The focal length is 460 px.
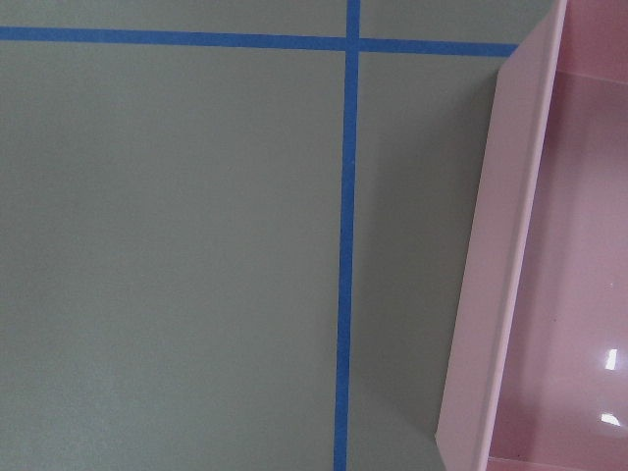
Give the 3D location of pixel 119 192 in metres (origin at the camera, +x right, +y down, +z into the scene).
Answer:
(-0.145, -0.034, 0.340)

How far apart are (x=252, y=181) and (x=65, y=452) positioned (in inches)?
9.89

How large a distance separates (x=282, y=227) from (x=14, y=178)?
20.2 centimetres

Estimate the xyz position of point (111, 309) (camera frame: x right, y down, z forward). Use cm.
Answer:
(-15.3, 5.4, 34.3)

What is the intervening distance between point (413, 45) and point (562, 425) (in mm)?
311

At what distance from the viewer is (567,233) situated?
344 millimetres

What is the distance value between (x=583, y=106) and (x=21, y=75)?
419mm

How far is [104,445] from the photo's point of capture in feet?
1.14

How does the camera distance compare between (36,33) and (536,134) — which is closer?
(536,134)

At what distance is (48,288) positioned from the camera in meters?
0.34

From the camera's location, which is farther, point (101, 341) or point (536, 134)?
point (101, 341)

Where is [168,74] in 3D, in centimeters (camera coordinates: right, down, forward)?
(-10.8, -12.2, 33.8)

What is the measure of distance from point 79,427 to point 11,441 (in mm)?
54

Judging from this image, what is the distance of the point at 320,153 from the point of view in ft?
1.12

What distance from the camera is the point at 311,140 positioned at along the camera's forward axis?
34.2 centimetres

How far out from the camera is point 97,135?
33.8 centimetres

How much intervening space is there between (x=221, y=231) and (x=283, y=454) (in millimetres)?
177

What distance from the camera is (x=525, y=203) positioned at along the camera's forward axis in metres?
0.24

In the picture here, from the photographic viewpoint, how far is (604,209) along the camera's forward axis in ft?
1.13

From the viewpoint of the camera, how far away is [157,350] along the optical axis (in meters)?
0.34
